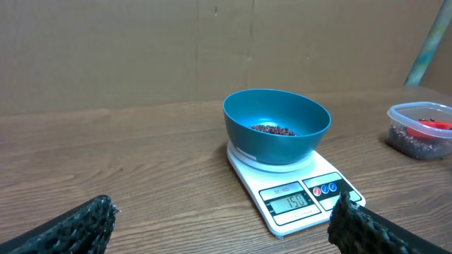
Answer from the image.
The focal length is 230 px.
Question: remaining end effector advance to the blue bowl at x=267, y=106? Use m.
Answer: 0.342 meters

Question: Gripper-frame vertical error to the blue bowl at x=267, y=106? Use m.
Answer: down: 0.085 meters

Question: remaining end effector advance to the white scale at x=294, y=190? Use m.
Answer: 0.181 meters

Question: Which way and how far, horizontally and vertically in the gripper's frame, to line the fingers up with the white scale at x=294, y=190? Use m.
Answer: right: 0.095 meters, down: 0.149 meters

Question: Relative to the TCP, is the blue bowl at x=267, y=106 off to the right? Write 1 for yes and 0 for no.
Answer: 1

